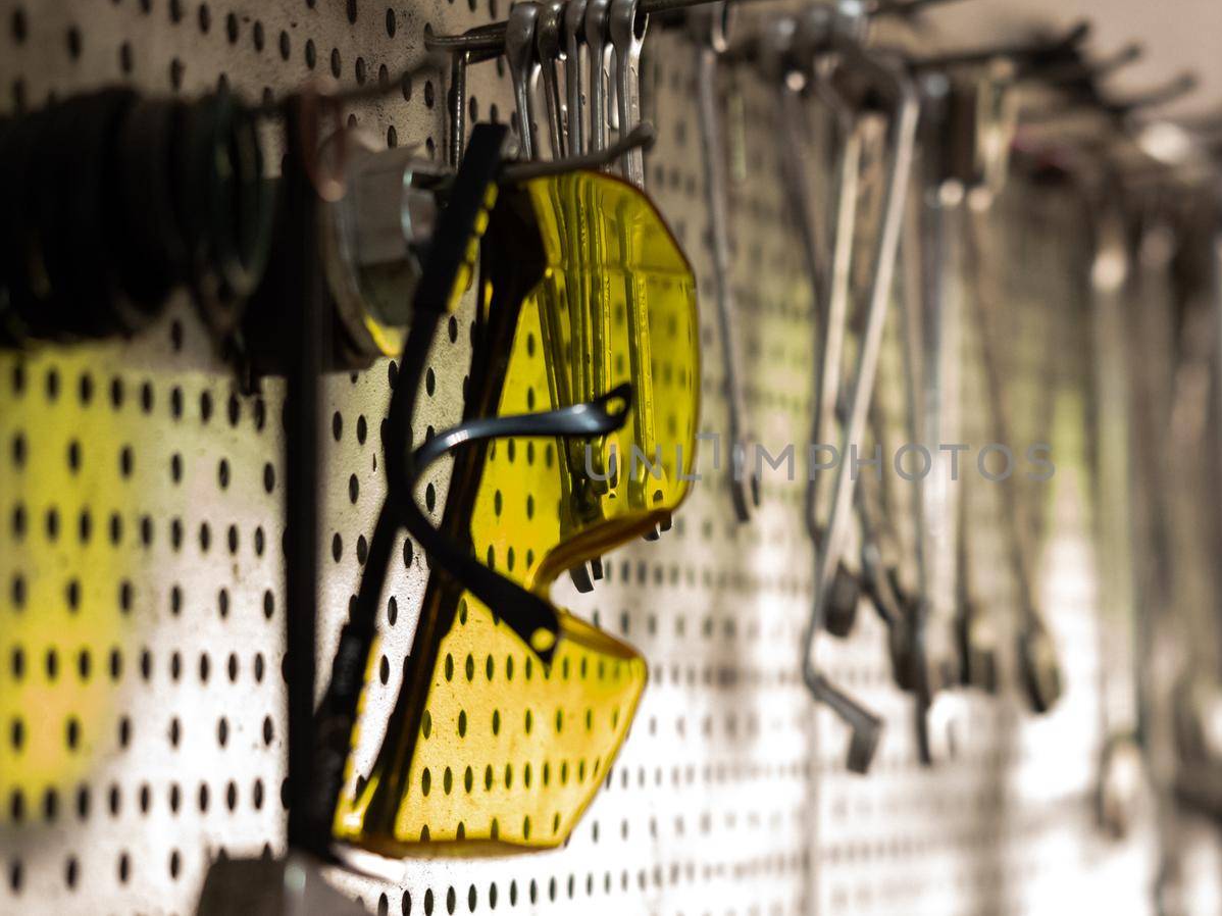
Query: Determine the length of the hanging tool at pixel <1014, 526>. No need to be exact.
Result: Approx. 152 millimeters.
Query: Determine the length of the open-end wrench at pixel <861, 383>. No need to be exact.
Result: Approx. 192 millimeters.
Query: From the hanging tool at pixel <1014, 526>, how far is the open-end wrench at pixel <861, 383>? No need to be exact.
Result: Approx. 128 millimeters.
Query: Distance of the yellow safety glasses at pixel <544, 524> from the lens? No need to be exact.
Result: Approx. 548 millimeters.
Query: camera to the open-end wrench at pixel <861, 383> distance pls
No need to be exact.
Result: Approx. 684 millimeters.
